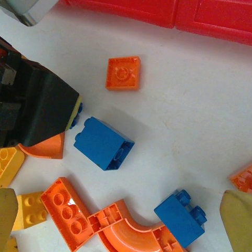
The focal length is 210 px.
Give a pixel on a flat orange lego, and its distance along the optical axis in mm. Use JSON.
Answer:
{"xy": [64, 210], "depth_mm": 198}

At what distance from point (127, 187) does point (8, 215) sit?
0.12 metres

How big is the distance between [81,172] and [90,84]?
95mm

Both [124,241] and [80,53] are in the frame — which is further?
[80,53]

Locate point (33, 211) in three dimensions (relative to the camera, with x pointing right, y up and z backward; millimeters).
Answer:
(-91, -84, -198)

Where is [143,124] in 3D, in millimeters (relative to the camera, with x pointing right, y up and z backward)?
(16, 1, -199)

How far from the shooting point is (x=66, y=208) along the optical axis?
0.20m

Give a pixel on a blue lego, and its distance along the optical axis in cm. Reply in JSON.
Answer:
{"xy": [180, 217], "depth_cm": 14.6}

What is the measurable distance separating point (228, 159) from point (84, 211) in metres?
0.14

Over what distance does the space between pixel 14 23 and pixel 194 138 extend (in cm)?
28.8

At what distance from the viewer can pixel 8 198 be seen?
0.09 m

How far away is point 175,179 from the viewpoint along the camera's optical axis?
181 millimetres

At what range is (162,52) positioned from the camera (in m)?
0.20

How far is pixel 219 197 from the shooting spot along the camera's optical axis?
0.553ft

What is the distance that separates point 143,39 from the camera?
214 mm

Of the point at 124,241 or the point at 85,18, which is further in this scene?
the point at 85,18

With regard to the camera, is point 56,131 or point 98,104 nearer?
point 56,131

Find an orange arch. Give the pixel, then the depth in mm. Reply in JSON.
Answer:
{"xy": [130, 233], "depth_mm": 174}

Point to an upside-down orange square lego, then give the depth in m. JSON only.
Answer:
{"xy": [123, 72], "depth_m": 0.208}

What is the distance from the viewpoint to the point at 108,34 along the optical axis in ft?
0.75

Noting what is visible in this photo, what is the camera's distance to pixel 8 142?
0.457ft
